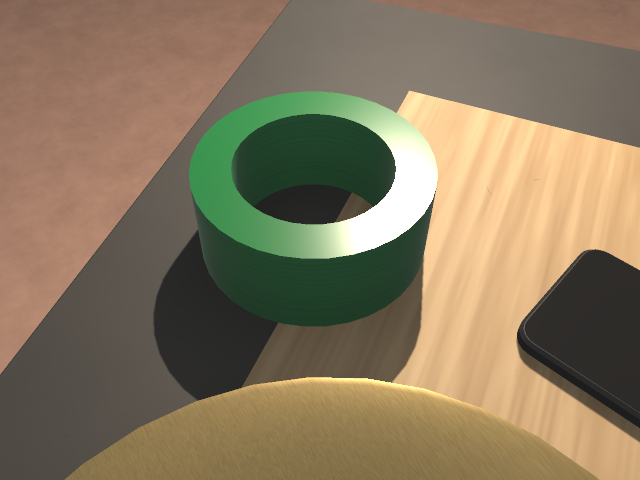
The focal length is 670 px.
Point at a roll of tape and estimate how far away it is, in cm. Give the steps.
Location: (313, 255)
Opposite edges: (194, 209), (431, 209)
Apparent size = 431 − 194 = 237 px
Real size ≈ 10.3 cm
Distance = focal length × real size ÷ apparent size = 670 × 10.3 ÷ 237 = 29.1 cm
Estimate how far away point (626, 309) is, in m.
0.303
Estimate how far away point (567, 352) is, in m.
0.287
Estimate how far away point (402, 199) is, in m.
0.293
